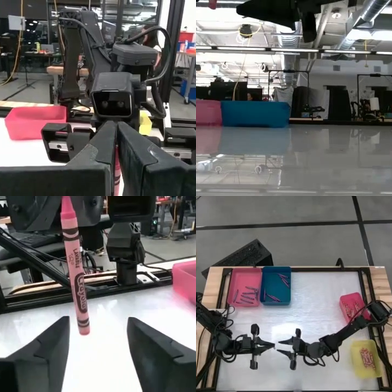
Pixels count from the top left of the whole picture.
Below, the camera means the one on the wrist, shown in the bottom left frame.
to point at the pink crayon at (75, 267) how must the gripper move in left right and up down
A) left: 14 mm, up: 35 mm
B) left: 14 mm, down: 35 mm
A)
